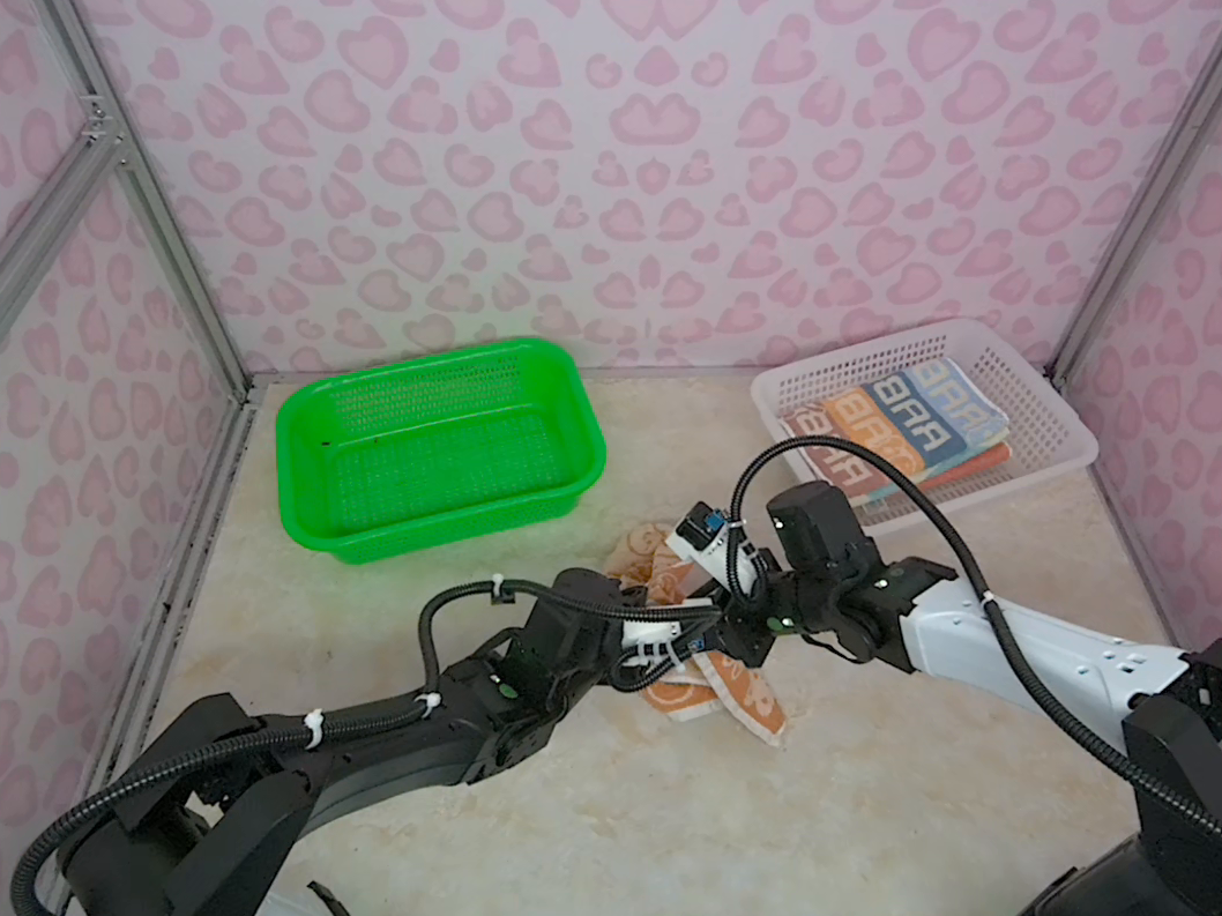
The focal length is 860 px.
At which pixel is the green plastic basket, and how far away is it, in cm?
(374, 462), 113.6 cm
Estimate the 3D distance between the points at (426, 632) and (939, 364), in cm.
80.4
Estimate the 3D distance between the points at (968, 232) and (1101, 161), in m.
0.160
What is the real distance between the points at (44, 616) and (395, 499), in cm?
38.8
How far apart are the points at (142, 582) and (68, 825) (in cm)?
71.7
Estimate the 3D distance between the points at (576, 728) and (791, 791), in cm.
22.6
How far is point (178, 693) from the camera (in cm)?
94.7
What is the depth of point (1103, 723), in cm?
48.8
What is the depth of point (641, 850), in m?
0.828
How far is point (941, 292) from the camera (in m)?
1.165
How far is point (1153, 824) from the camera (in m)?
0.466
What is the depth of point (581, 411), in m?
1.072
